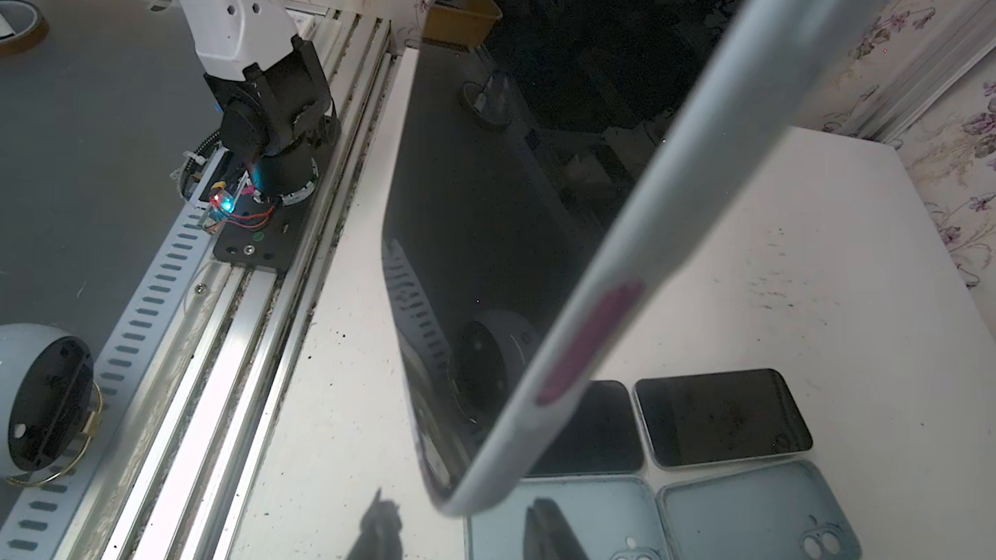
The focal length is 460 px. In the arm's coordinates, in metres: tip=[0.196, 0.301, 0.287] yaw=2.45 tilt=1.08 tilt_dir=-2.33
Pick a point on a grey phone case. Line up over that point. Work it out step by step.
Grey phone case: at (760, 529)
Going straight down, the gripper lands at: (454, 522)
Error right in the image ≈ 0.278 m
Error up in the image ≈ 0.030 m
Image right, in the arm's axes = (cos(yaw), sin(yaw)) = (cos(2.45), sin(2.45)) = (-0.770, 0.638)
Image up, in the arm's axes = (-sin(yaw), cos(yaw)) = (-0.638, -0.770)
Move = error right * image right + error up * image up = 0.278 * (-0.770, 0.638) + 0.030 * (-0.638, -0.770) = (-0.233, 0.154) m
Target = tip + move = (0.196, 0.301) + (-0.233, 0.154) = (-0.037, 0.455) m
Length of the move = sqrt((-0.233)^2 + 0.154^2) = 0.279 m
Lined up before moving (within 0.02 m)? 0.279 >= 0.02, so no
